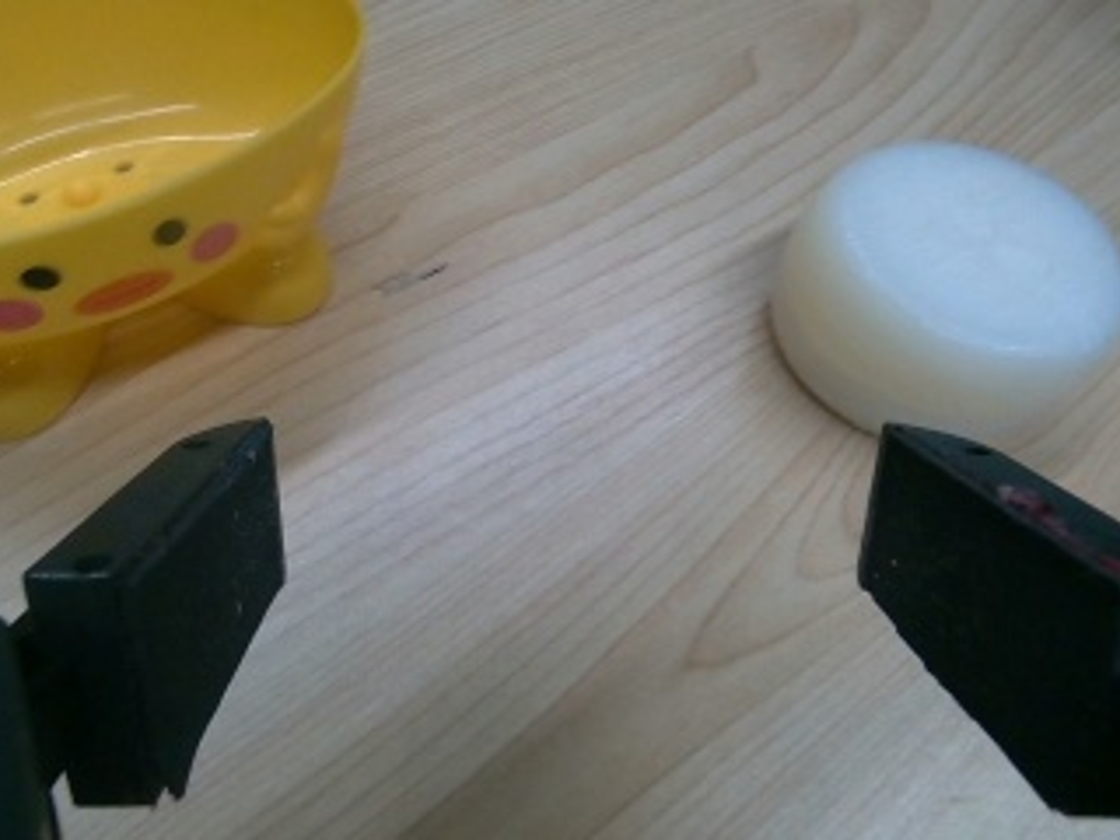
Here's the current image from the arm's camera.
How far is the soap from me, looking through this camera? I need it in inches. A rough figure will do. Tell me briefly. The depth is 6in.
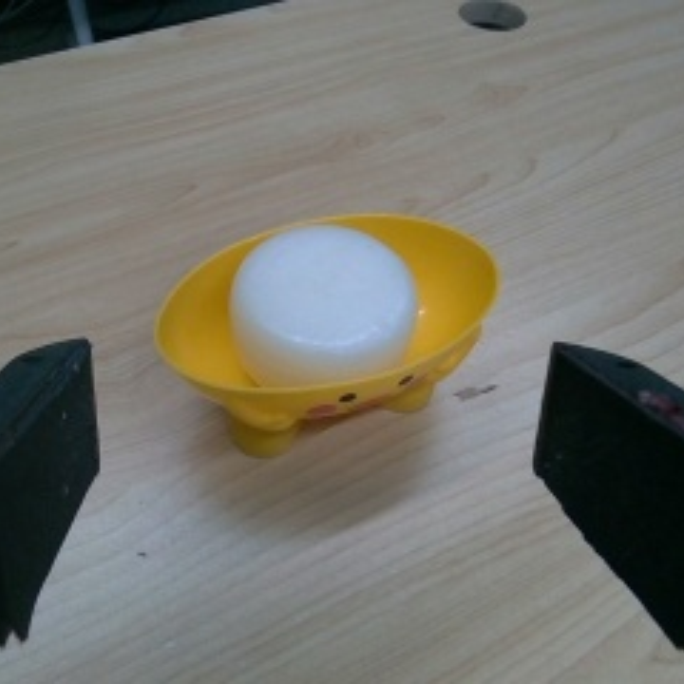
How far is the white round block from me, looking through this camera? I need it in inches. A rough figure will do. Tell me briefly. The depth is 8in.
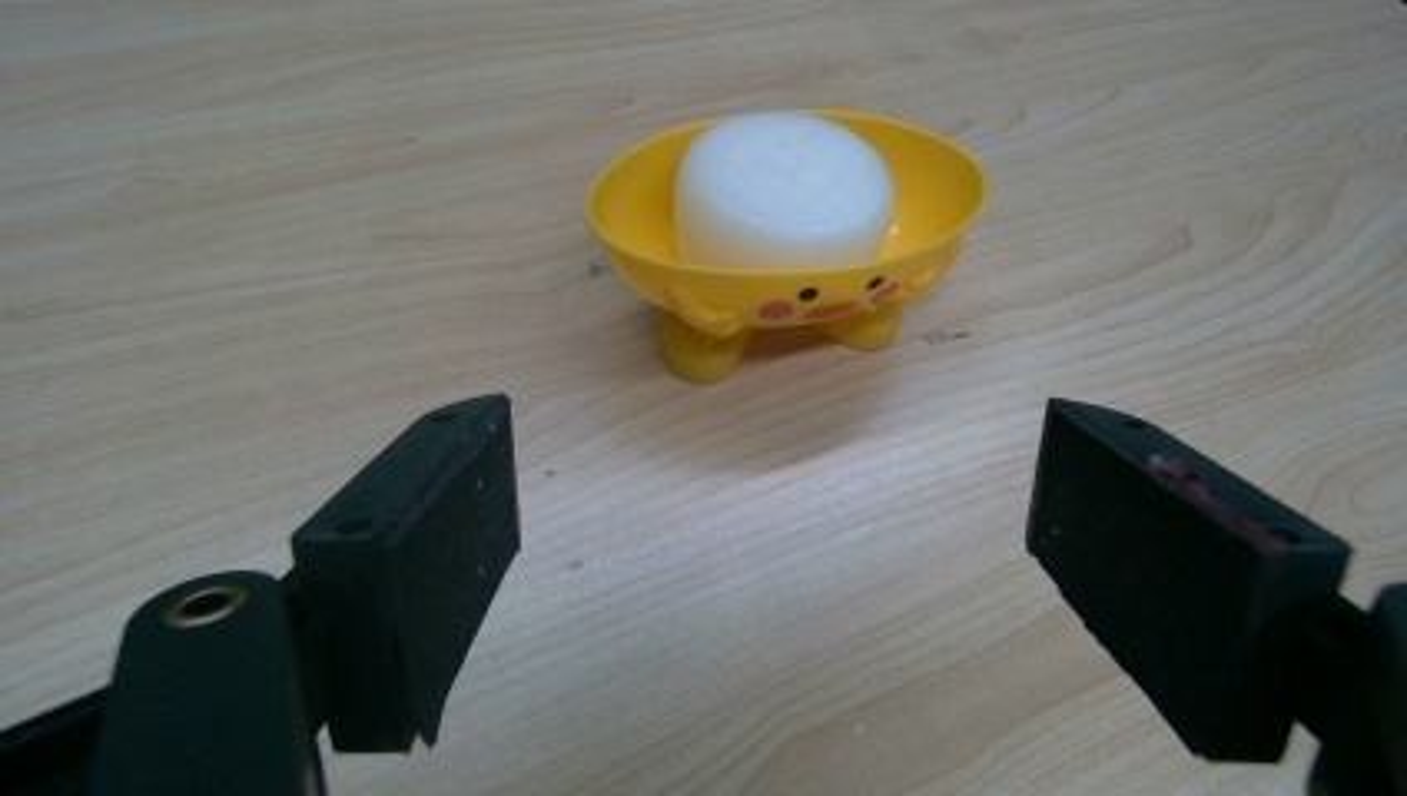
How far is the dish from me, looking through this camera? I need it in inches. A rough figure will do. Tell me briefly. The depth is 9in.
